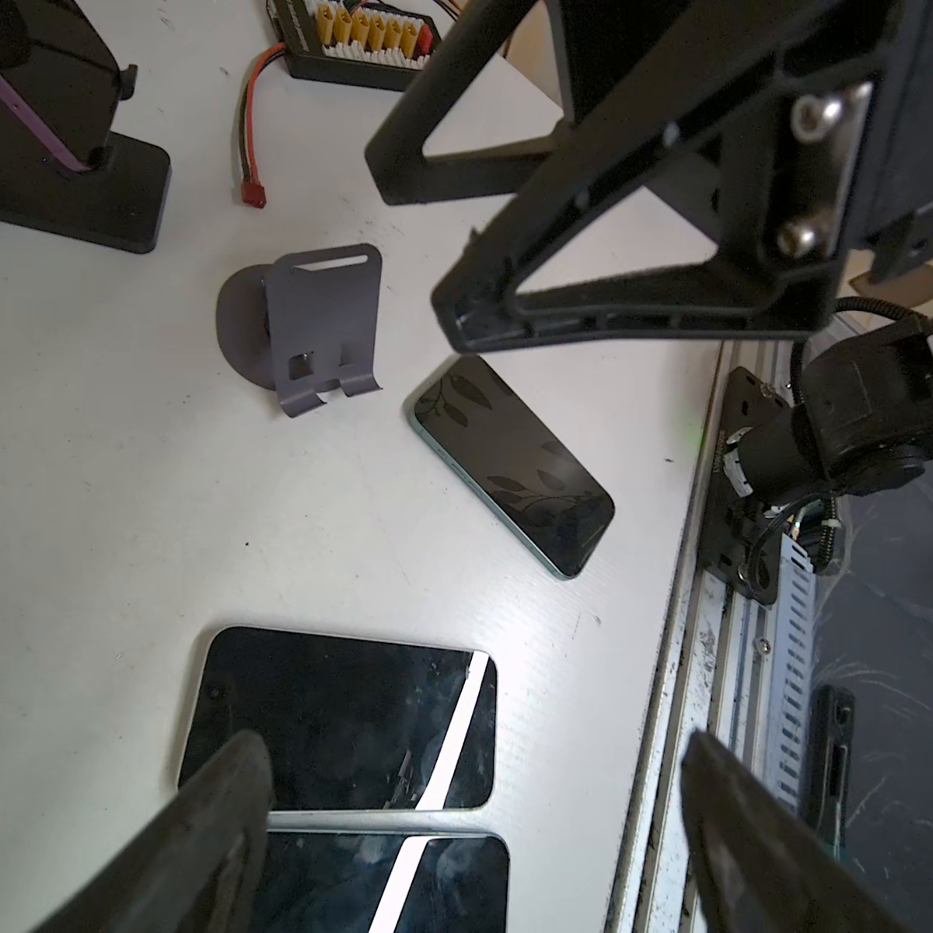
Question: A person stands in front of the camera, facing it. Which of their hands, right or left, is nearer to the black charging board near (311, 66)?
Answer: right

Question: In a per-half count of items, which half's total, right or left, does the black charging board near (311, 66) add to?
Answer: left

